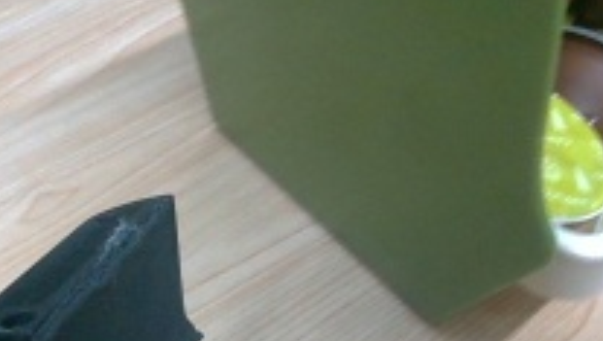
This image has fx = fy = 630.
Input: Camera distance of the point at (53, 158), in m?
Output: 0.249 metres or so.
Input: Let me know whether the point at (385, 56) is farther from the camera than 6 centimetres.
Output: Yes.
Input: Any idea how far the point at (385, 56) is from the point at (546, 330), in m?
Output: Looks like 0.100 metres.
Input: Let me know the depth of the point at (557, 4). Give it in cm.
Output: About 9.0 centimetres.
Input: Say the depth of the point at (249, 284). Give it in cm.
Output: Somewhere near 20.1 centimetres.
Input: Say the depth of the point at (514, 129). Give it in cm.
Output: Estimated at 11.0 centimetres.
